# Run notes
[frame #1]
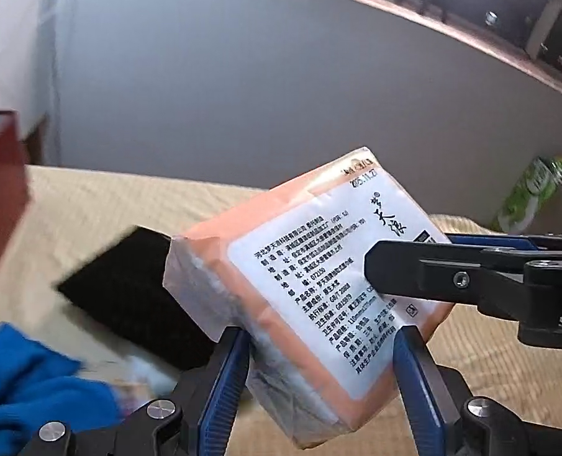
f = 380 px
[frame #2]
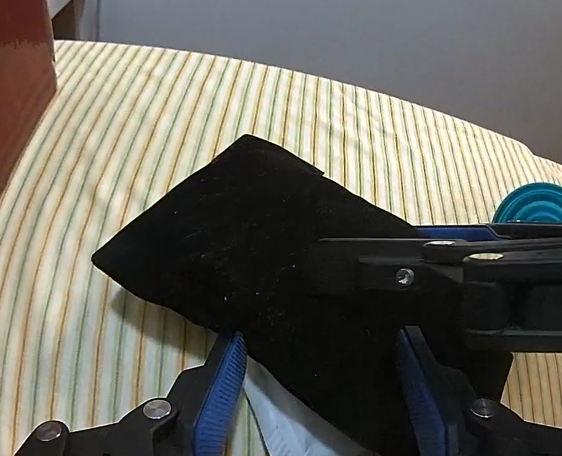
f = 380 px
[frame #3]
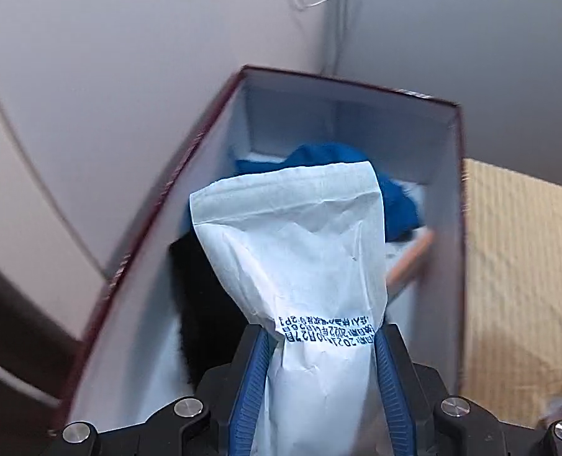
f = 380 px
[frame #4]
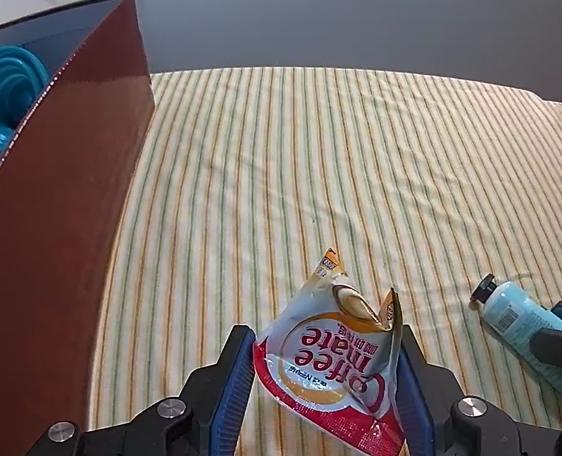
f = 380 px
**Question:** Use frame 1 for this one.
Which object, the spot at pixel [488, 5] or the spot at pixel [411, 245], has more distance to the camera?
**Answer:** spot at pixel [488, 5]

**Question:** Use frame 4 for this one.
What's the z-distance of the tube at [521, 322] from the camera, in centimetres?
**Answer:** 15.4

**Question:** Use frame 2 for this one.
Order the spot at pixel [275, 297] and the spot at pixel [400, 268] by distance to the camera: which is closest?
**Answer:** spot at pixel [400, 268]

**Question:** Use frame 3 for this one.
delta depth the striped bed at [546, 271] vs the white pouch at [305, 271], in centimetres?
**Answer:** 16.2

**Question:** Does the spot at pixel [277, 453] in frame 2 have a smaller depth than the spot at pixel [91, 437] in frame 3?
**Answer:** Nope.

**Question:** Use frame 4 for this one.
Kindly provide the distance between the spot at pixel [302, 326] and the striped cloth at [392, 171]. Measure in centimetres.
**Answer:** 15.8

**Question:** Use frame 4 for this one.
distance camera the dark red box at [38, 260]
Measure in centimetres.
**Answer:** 12.7

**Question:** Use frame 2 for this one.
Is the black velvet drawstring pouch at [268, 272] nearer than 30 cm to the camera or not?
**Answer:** Yep.

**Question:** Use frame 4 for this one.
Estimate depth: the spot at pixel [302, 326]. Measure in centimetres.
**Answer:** 11.4

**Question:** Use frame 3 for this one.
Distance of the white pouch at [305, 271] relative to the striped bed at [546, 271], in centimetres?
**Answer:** 28.7

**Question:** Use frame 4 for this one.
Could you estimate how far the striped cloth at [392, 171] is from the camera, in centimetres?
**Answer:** 24.1

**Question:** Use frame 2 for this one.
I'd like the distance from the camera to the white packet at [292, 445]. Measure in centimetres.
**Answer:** 12.0

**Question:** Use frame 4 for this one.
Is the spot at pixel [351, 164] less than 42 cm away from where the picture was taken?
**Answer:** Yep.

